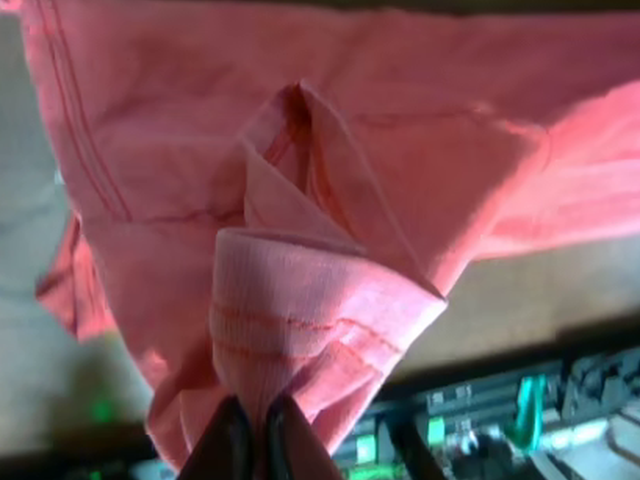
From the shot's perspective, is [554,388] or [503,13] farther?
[554,388]

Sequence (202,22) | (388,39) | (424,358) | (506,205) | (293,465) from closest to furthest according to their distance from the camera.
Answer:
(293,465), (202,22), (388,39), (506,205), (424,358)

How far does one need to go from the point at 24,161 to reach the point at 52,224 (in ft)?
0.139

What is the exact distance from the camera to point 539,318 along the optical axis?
1.533 feet

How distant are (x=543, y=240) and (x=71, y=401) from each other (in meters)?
0.383

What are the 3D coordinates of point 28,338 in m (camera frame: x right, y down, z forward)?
(-0.201, 0.068, 0.328)

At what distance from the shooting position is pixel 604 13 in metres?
0.366

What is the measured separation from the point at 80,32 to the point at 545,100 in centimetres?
28.8

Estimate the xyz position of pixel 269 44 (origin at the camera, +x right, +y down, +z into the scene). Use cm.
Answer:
(-3.0, -11.3, 29.2)

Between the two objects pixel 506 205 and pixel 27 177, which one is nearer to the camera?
pixel 27 177

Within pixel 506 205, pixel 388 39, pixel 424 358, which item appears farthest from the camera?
pixel 424 358

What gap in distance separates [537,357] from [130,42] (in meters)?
0.420

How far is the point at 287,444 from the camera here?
0.234ft

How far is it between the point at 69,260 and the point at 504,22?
32.0 cm

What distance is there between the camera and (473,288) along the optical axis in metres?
0.430

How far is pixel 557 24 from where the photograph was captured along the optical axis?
0.350m

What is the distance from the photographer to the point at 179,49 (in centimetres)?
27.3

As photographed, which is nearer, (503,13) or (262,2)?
(262,2)

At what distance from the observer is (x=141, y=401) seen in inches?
14.89

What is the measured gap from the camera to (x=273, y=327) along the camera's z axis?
0.090 m

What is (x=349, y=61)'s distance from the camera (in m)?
0.310

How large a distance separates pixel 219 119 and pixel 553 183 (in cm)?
25.8

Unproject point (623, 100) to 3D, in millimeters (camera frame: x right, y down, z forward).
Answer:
(203, -94, 368)
